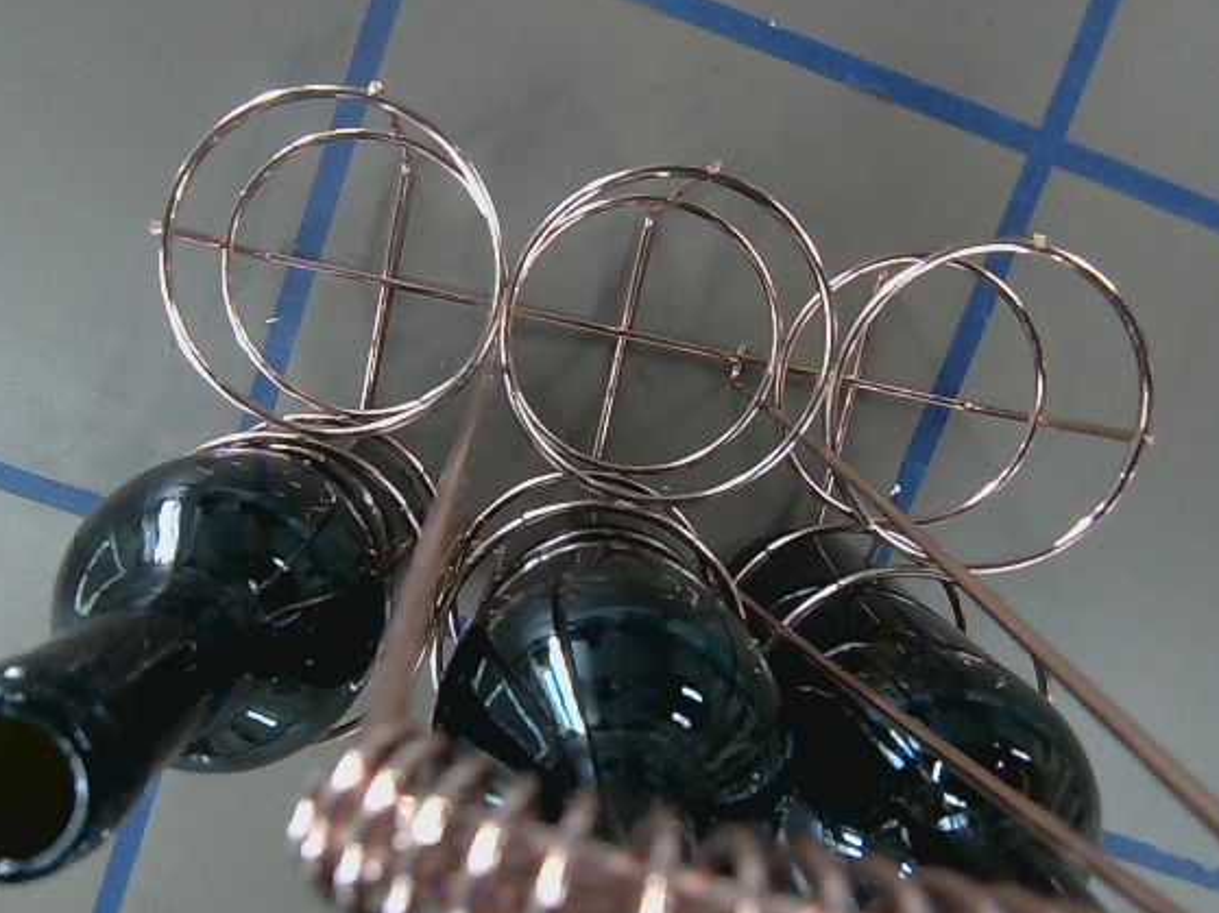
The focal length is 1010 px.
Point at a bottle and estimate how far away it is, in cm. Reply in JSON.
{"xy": [219, 602], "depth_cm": 18.2}
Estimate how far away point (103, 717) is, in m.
0.130
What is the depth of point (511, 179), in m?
0.354
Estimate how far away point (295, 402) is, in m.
0.367
